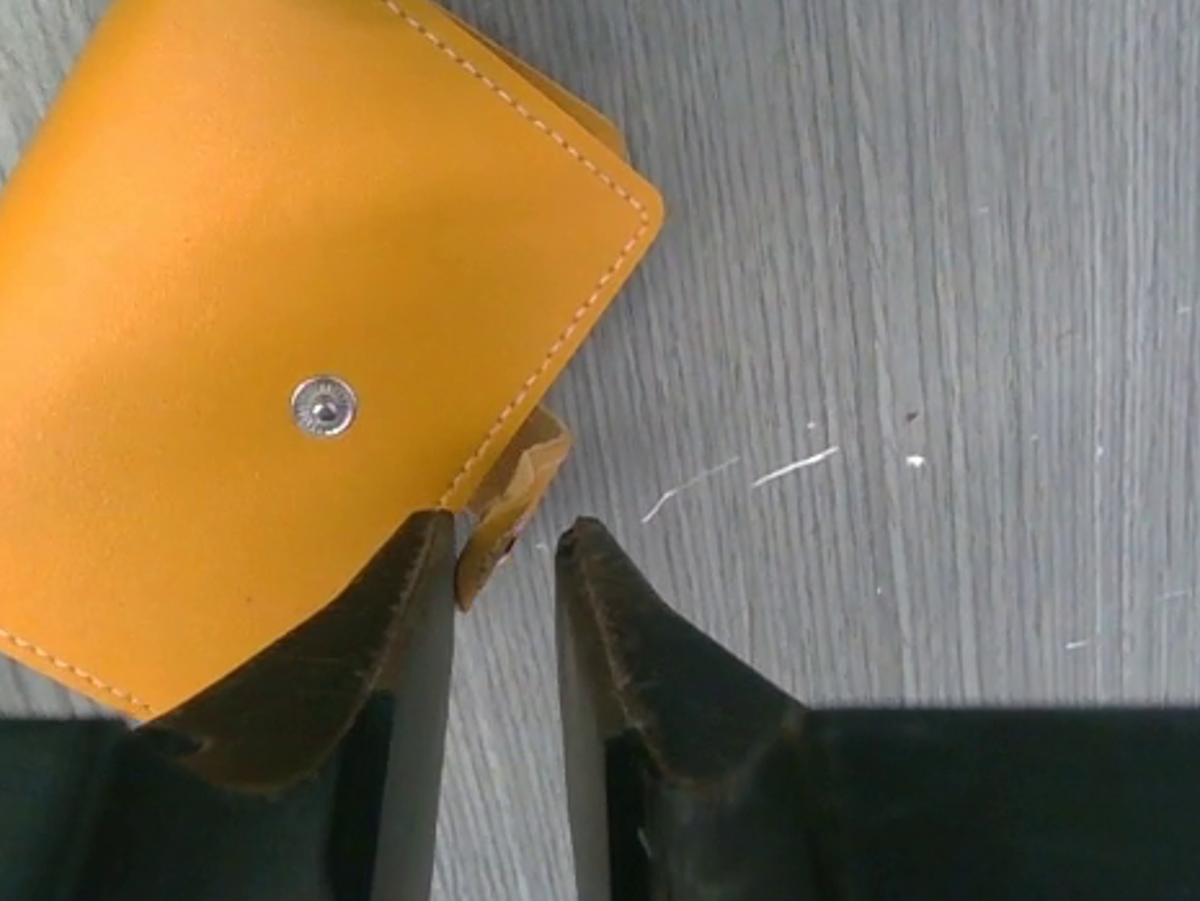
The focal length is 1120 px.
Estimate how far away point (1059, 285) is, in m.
0.21
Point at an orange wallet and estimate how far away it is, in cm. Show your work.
Location: (318, 233)
Opposite edges: (70, 684), (459, 23)
Apparent span = sqrt((459 - 70)^2 + (684 - 23)^2) = 767 px
Actual span ≈ 10.4 cm
Depth = focal length * actual span / apparent span = 1120 * 10.4 / 767 = 15.2 cm
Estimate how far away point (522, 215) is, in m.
0.15
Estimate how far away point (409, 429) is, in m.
0.16
